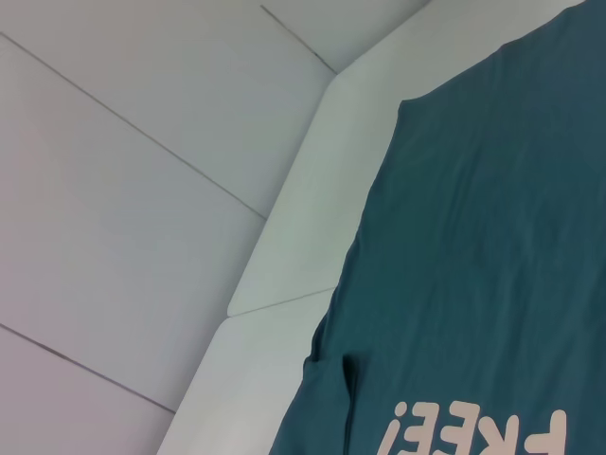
what is distance of the point at [16, 49] to the camera
(Unit: centimetres) Reply in plain English. Answer: 91.9 centimeters or so.
What depth would a depth sensor at the camera report for the point at [556, 308], in centimetres? Reply in plain English. Answer: Its depth is about 42.3 centimeters.
Camera distance of the point at [406, 340], in centimetres? Reply in plain English. Answer: 54.0 centimeters, roughly.
How far from the camera would you say the point at [433, 408] is, in centimetres? Reply in plain English. Answer: The camera is 46.6 centimeters from the point at [433, 408].
how far away is the point at [16, 49] from the point at [570, 398]
(Unit: centimetres) Reply in plain English. Answer: Straight line: 92.4 centimeters.
What depth does the camera see the point at [570, 398] at, in centimetres? Reply in plain English. Answer: That's 37.3 centimeters.
What's the spatial distance between the point at [433, 408] and the point at [555, 416], in centimetres? Reply in plain English. Answer: It comes to 11.1 centimeters.
camera to the point at [555, 416] distance pls
(Unit: centimetres) Reply in plain English. Answer: Depth: 37.6 centimeters.
